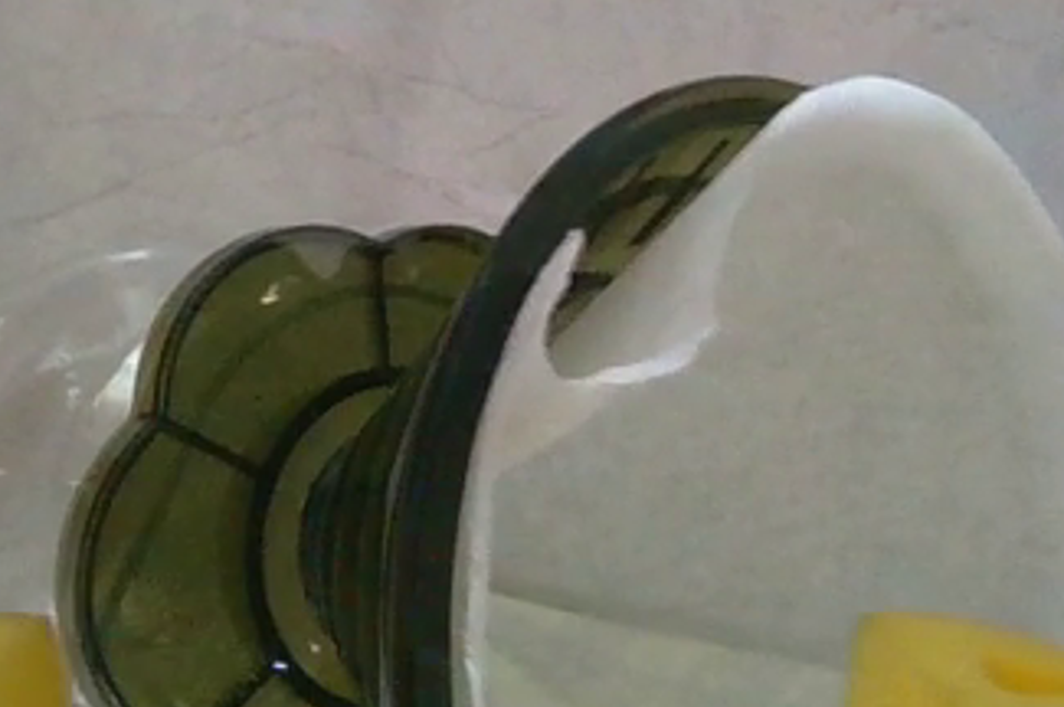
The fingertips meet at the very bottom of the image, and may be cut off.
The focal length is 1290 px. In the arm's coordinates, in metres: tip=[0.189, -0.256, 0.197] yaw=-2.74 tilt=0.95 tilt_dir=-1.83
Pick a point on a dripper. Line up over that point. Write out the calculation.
Dripper: at (220, 522)
Where the gripper would land: (446, 682)
Offset right in the picture: about 0.022 m (as if seen from straight overhead; perspective puts the point's pixel left of the landing spot)
Offset up in the picture: about 0.011 m
Picture right, in the arm's axes = (cos(yaw), sin(yaw)) = (cos(-2.74), sin(-2.74)) = (-0.920, -0.391)
Picture up, in the arm's axes = (-sin(yaw), cos(yaw)) = (0.391, -0.920)
Move = offset right * picture right + offset up * picture up = 0.022 * (-0.920, -0.391) + 0.011 * (0.391, -0.920) = (-0.016, -0.019) m
Target = tip + move = (0.189, -0.256) + (-0.016, -0.019) = (0.173, -0.275) m
Distance to move = sqrt((-0.016)^2 + (-0.019)^2) = 0.025 m
Lined up before moving (within 0.02 m)? 0.025 >= 0.02, so no
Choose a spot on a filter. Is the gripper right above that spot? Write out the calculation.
Filter: at (859, 391)
Where the gripper would land: (446, 682)
Offset right in the picture: about 0.074 m
Offset up in the picture: about 0.025 m
Picture right, in the arm's axes = (cos(yaw), sin(yaw)) = (cos(-2.74), sin(-2.74)) = (-0.920, -0.391)
Picture up, in the arm's axes = (-sin(yaw), cos(yaw)) = (0.391, -0.920)
Move = offset right * picture right + offset up * picture up = 0.074 * (-0.920, -0.391) + 0.025 * (0.391, -0.920) = (-0.058, -0.052) m
Target = tip + move = (0.189, -0.256) + (-0.058, -0.052) = (0.131, -0.308) m
Distance to move = sqrt((-0.058)^2 + (-0.052)^2) = 0.078 m
Lined up (within 0.02 m)? 0.078 >= 0.02, so no
